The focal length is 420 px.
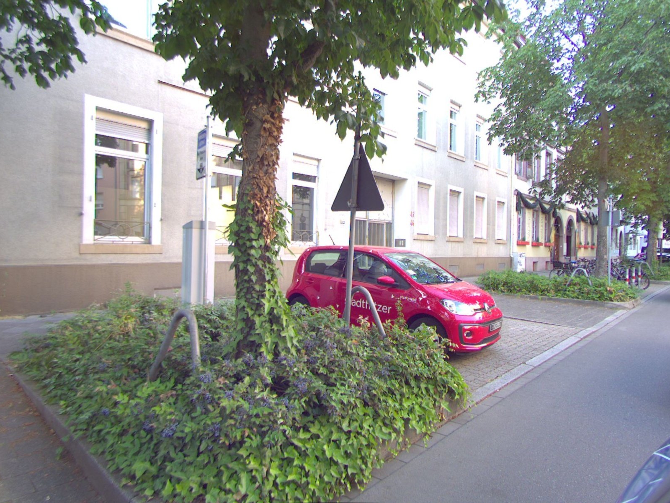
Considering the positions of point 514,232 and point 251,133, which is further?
point 514,232

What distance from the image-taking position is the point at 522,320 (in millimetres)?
8731

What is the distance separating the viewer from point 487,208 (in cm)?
2007

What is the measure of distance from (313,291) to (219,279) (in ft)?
11.5

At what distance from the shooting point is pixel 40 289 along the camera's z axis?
705 centimetres

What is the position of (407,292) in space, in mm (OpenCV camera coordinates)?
(999, 545, 5726)

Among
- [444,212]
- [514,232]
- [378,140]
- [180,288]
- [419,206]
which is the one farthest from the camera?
[514,232]

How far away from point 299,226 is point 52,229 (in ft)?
25.1

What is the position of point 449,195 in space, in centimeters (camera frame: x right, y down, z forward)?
(477, -226, 1727)

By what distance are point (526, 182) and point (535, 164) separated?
73.9 inches

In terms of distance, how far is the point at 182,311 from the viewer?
546 cm

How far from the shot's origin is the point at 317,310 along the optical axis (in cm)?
683

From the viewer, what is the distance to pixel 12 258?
6.83 m

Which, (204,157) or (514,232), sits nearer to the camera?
(204,157)

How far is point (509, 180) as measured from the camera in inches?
866

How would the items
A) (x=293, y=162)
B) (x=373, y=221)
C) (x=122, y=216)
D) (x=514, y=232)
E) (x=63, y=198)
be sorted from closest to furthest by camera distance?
1. (x=63, y=198)
2. (x=122, y=216)
3. (x=293, y=162)
4. (x=373, y=221)
5. (x=514, y=232)

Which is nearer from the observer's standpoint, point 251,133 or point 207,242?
point 251,133

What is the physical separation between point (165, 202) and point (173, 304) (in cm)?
364

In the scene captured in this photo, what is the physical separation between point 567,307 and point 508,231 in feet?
39.6

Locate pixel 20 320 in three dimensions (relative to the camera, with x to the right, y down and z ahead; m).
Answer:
(-4.95, 1.04, 6.53)

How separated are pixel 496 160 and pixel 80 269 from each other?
62.0 ft

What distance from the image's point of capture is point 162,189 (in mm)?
8589

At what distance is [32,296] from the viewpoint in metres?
6.97
